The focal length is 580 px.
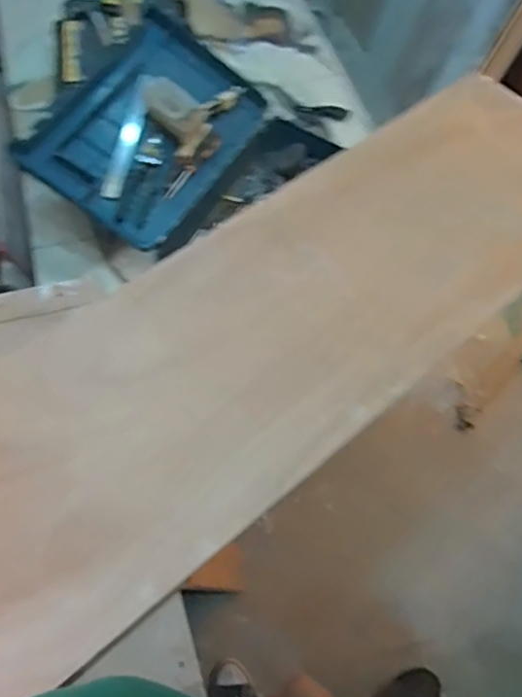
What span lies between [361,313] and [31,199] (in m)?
0.729

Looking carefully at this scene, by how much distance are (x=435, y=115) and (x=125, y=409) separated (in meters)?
0.822

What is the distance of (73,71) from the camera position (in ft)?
4.048

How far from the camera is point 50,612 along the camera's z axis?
633mm

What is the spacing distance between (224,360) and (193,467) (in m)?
0.166

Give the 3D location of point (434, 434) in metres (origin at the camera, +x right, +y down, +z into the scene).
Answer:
(0.467, 0.239, 1.646)

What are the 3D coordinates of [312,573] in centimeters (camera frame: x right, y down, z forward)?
(12.3, 55.3, 141.2)

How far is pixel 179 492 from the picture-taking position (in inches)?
28.93

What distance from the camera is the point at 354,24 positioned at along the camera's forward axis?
2.324 m

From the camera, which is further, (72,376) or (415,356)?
(415,356)

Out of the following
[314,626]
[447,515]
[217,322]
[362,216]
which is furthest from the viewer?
[447,515]

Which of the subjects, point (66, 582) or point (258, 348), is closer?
point (66, 582)

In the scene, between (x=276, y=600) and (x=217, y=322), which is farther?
(x=276, y=600)

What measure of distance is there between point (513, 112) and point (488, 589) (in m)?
1.037

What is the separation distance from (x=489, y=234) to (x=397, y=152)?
0.221 m

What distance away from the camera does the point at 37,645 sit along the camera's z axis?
24.16 inches

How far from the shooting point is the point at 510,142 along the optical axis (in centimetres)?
116.5

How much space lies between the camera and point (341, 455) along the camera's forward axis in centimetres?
154.1

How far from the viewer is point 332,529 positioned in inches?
57.87

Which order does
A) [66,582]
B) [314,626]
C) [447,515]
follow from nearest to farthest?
[66,582], [314,626], [447,515]

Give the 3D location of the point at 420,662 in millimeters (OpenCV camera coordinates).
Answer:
(361, 723, 1342)

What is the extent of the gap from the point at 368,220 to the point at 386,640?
0.960m

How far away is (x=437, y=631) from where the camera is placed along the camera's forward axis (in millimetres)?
1376
